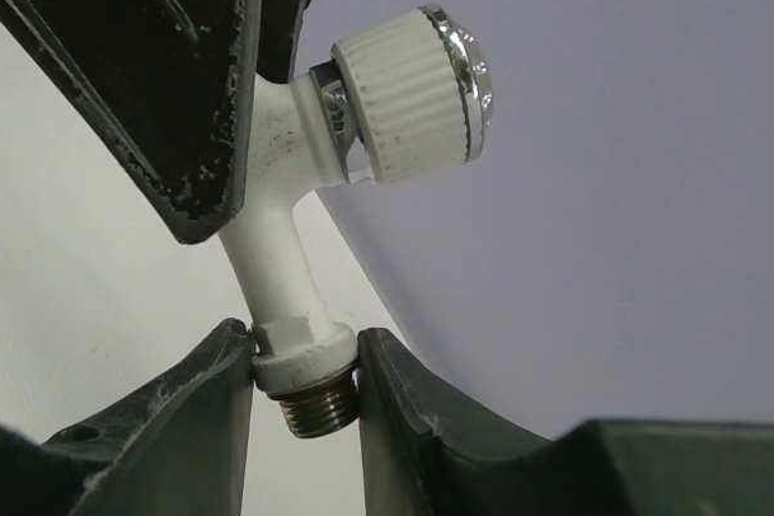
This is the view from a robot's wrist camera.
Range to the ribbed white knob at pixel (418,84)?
Approx. 0.118m.
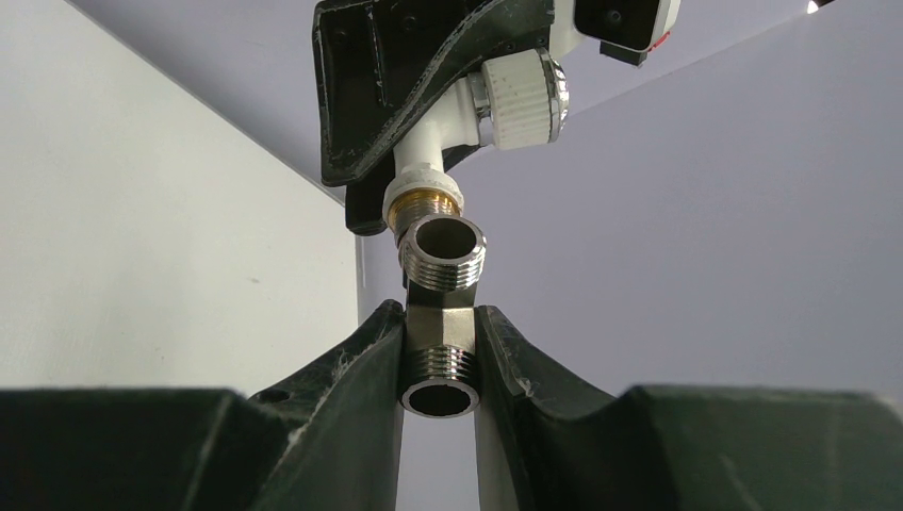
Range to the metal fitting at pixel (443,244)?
Approx. 0.126m.
